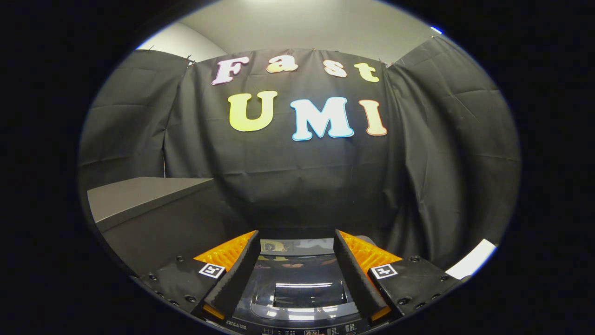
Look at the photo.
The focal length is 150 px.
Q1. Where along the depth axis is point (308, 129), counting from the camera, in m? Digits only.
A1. 0.816

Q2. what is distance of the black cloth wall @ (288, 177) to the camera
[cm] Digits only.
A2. 81.9

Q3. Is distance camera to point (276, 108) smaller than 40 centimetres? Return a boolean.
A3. false

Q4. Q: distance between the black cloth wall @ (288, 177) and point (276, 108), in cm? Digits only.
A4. 47.6

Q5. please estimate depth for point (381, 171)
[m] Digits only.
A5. 0.880

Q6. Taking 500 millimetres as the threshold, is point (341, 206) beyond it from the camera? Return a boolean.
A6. true

